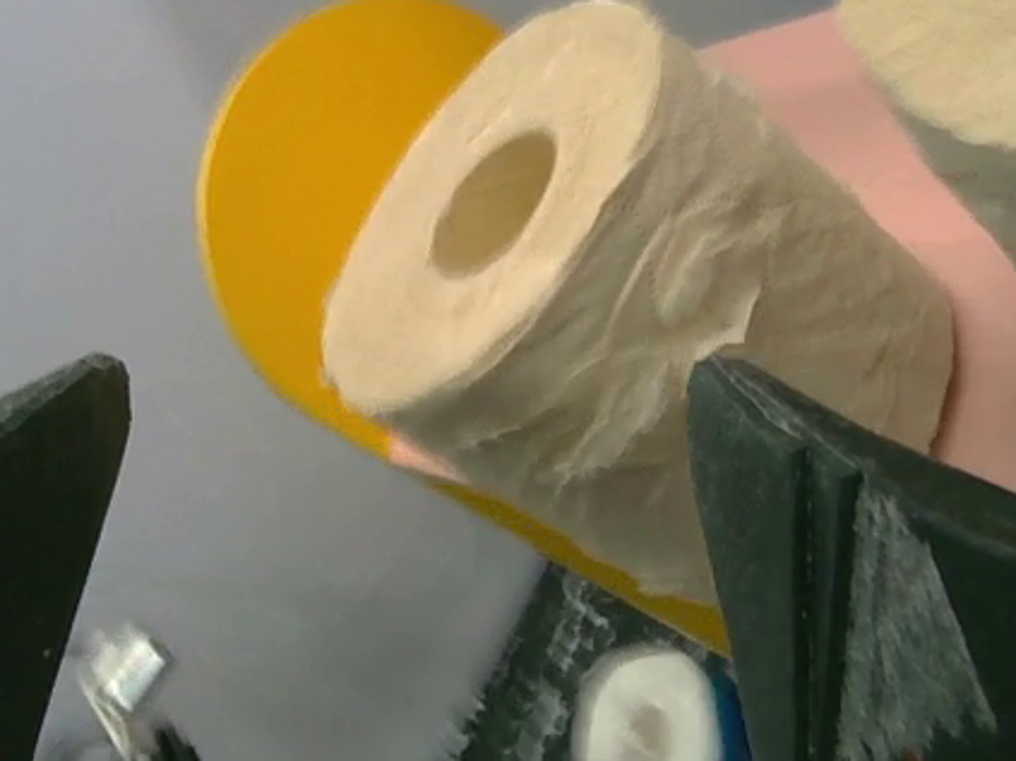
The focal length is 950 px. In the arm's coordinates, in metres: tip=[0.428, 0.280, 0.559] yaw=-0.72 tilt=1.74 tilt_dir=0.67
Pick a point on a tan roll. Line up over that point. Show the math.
Tan roll: pixel (625, 303)
Where the gripper would land: (488, 427)
Gap right in the image ~ 0.026 m
Gap up in the image ~ 0.017 m
Image right, in the arm's axes = (cos(yaw), sin(yaw)) = (cos(-0.72), sin(-0.72)) = (0.752, -0.659)
Image up, in the arm's axes = (-sin(yaw), cos(yaw)) = (0.659, 0.752)
Move = gap right * image right + gap up * image up = 0.026 * (0.752, -0.659) + 0.017 * (0.659, 0.752) = (0.031, -0.004) m
Target = tip + move = (0.428, 0.280) + (0.031, -0.004) = (0.459, 0.276) m
Distance to move = sqrt(0.031**2 + (-0.004)**2) = 0.031 m
Lined up before moving (within 0.02 m)? 0.031 >= 0.02, so no
